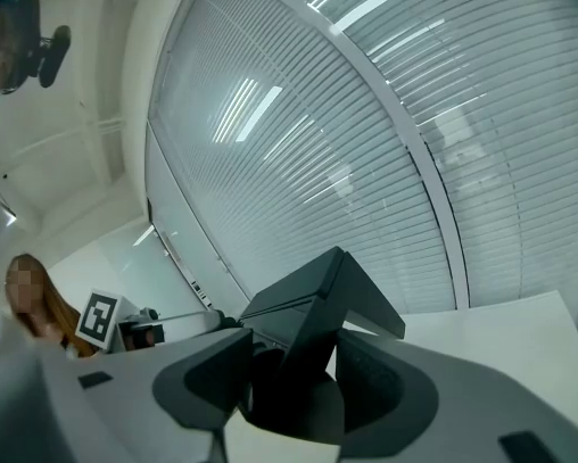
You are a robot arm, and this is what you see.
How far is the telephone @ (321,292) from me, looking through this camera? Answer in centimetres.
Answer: 8.7 cm
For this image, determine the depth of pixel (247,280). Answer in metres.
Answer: 0.995 m
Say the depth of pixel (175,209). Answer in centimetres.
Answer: 125.2 cm
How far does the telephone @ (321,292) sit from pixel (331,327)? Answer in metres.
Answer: 0.020 m
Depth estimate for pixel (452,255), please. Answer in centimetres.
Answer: 29.4 cm
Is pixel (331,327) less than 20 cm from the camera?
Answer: yes
